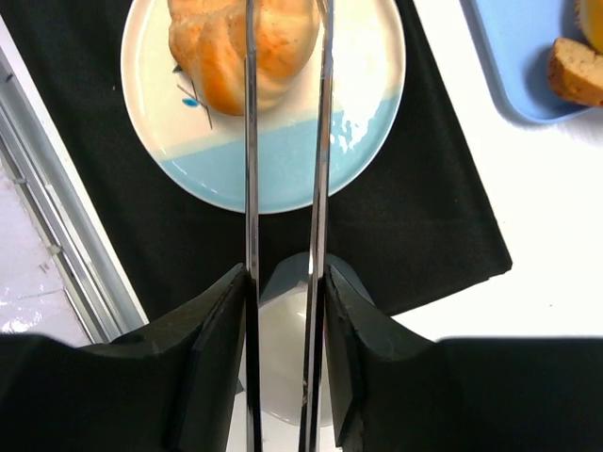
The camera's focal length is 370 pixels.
I need to know which is nearer the camera, the spot at (324, 37) or the spot at (197, 356). spot at (197, 356)
need distance the spot at (16, 24) to the spot at (419, 289)
Answer in centimeters. Number only. 37.5
Work out how far the spot at (504, 234) is from the camera's viewpoint. Answer in centimeters. Number only. 29.7
